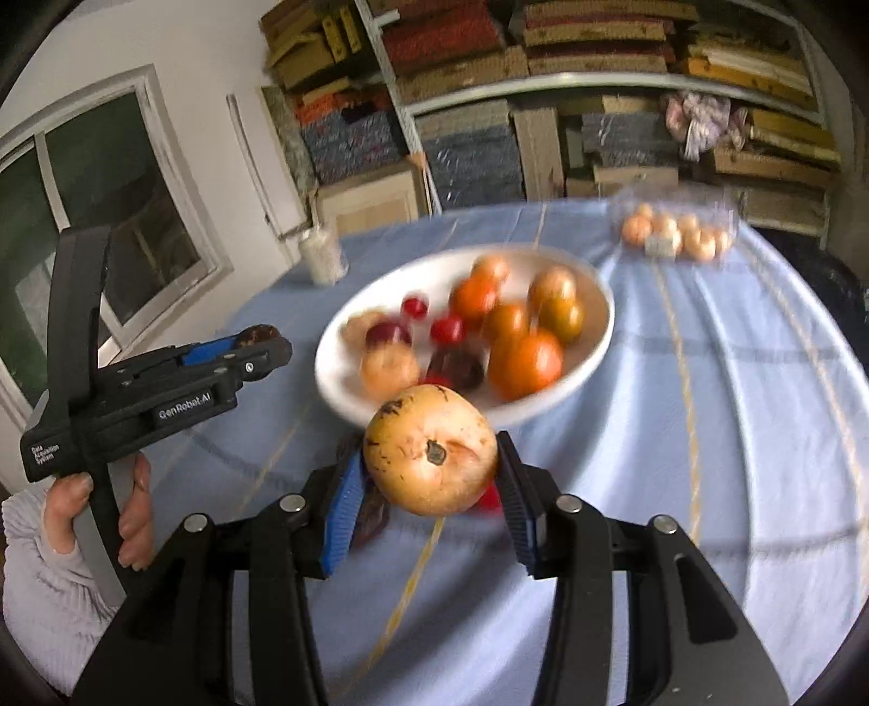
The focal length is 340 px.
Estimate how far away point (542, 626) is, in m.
0.117
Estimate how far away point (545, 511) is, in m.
0.073
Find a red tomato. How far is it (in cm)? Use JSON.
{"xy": [448, 329], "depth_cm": 27.4}
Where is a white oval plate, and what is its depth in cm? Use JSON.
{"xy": [433, 275], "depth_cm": 38.1}
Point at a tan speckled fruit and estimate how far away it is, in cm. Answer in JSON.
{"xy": [429, 452], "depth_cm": 10.1}
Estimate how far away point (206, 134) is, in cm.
99.9
